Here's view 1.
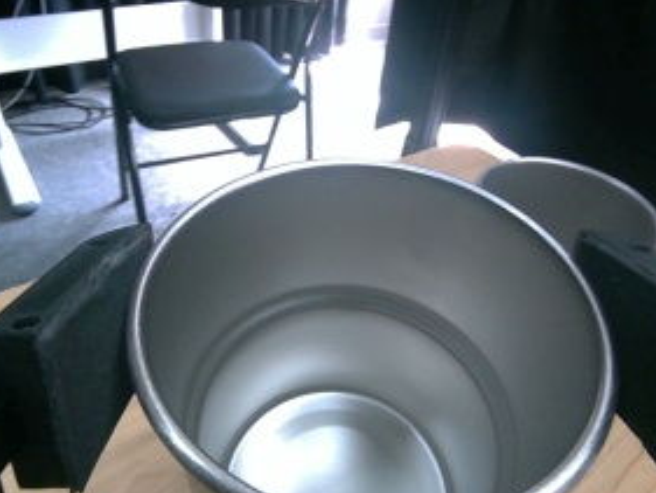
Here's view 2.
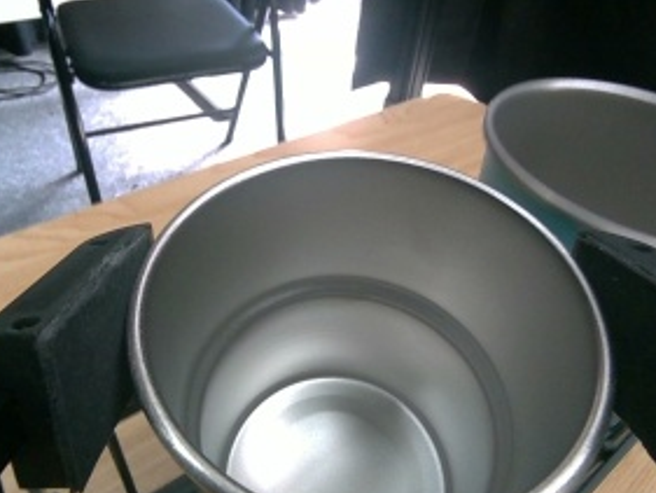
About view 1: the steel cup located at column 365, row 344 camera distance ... 12.9 cm.
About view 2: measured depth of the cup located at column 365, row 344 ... 12.8 cm.
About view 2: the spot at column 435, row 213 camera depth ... 9.9 cm.
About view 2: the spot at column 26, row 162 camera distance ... 134.5 cm.
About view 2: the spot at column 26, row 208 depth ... 121.1 cm.
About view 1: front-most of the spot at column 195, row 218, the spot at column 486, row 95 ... The spot at column 195, row 218.
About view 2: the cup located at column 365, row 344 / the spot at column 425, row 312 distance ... 2.0 cm.
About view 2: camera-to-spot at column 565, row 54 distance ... 123.2 cm.
